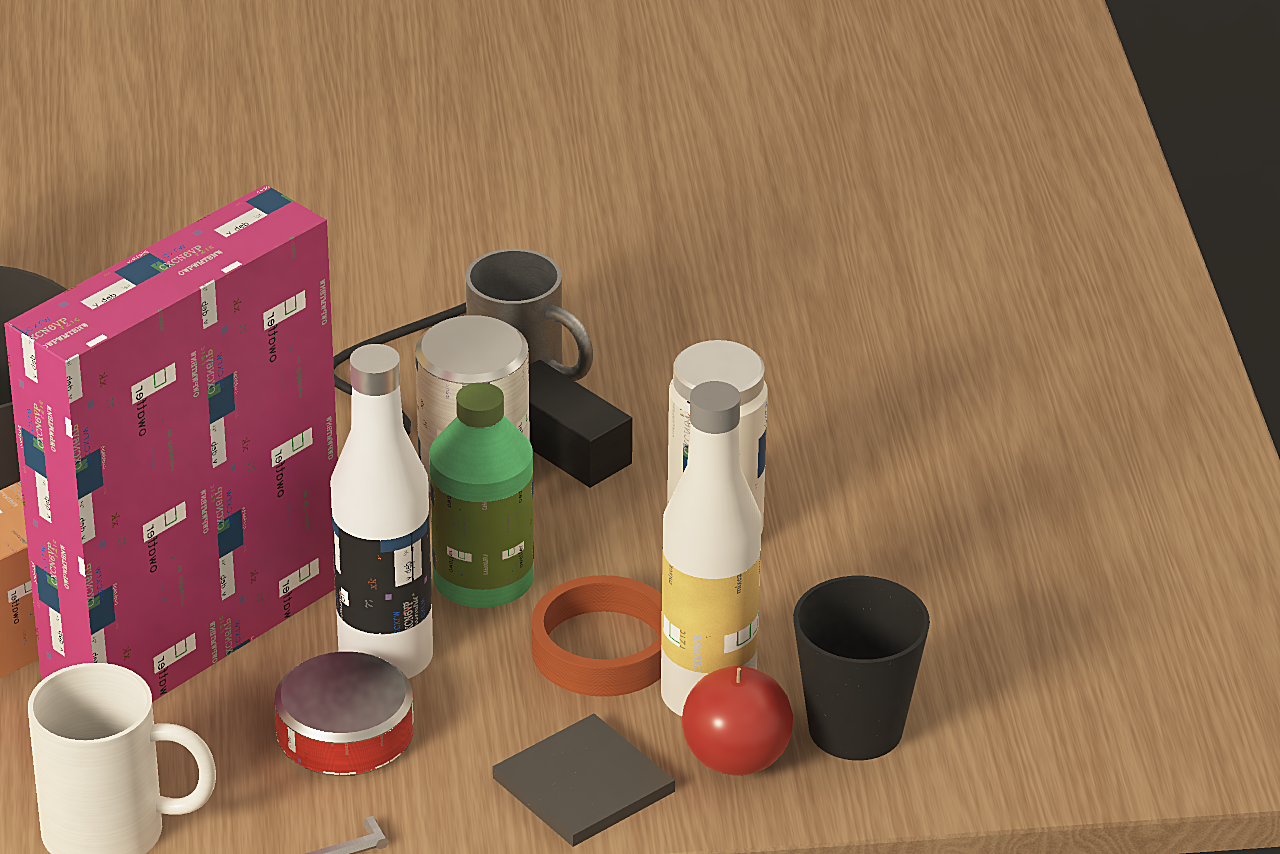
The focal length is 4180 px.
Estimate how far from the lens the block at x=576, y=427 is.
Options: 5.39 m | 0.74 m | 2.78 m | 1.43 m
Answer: 2.78 m
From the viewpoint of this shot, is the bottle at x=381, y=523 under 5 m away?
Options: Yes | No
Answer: Yes
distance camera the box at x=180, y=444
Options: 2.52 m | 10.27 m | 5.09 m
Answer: 2.52 m
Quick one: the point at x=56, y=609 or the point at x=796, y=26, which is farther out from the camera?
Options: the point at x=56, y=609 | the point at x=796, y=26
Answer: the point at x=796, y=26
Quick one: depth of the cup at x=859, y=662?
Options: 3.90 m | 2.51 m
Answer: 2.51 m
